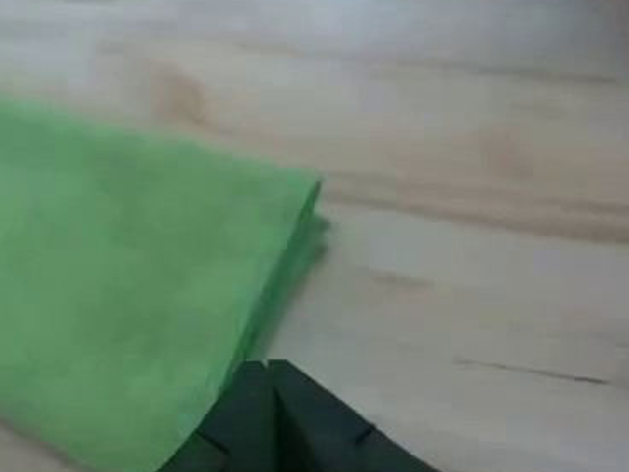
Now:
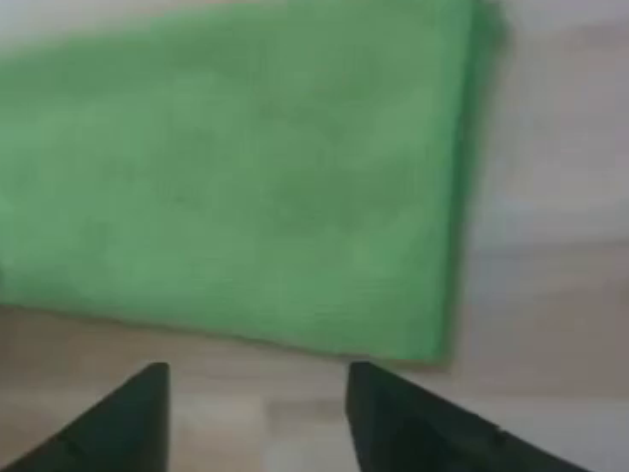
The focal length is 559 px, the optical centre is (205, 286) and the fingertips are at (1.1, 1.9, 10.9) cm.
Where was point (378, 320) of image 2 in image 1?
[139, 448]
